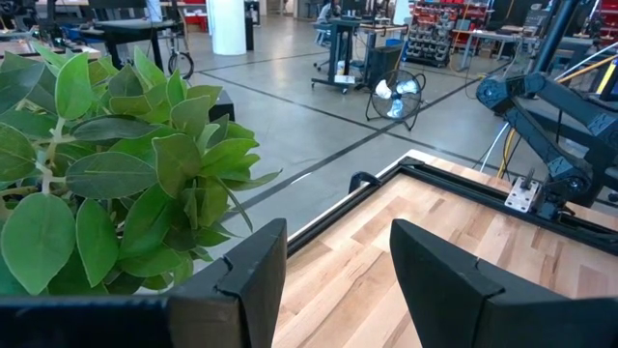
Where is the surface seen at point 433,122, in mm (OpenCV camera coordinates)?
(1250, -589, 3203)

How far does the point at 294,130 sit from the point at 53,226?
2.988m

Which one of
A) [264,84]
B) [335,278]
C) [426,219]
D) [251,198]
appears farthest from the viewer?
[264,84]

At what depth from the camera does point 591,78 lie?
60.6cm

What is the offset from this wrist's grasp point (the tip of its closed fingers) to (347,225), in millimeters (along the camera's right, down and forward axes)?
(66, 79, 560)

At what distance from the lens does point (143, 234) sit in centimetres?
15.0

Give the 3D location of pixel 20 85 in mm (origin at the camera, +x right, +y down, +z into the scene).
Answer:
(-146, -47, 156)

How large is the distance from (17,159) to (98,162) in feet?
0.102

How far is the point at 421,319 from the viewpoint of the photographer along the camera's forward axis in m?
0.084

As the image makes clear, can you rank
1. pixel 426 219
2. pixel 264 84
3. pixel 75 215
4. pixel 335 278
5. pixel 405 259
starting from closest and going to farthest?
pixel 405 259 < pixel 75 215 < pixel 335 278 < pixel 426 219 < pixel 264 84

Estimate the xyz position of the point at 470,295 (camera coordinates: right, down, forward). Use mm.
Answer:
(32, 23, 62)

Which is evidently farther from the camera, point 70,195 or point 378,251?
point 378,251

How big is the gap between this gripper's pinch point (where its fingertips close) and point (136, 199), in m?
0.106

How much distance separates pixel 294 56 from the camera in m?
5.078

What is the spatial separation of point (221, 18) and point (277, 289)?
5055 millimetres

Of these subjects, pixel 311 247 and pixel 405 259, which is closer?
pixel 405 259

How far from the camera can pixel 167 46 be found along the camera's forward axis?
3.598m

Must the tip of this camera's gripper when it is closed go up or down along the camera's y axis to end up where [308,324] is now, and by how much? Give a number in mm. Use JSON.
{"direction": "down", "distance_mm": 204}

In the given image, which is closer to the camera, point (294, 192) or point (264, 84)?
point (294, 192)

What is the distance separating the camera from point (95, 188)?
13.6 centimetres

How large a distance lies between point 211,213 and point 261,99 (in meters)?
3.799

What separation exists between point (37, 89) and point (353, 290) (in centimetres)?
48.9

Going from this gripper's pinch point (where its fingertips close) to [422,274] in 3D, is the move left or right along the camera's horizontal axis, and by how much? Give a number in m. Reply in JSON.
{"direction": "right", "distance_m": 0.019}

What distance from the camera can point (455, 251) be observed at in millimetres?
78

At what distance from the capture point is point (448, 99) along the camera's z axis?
3775 mm

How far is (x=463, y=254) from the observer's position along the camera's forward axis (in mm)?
76

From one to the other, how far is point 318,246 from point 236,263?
1.848 ft
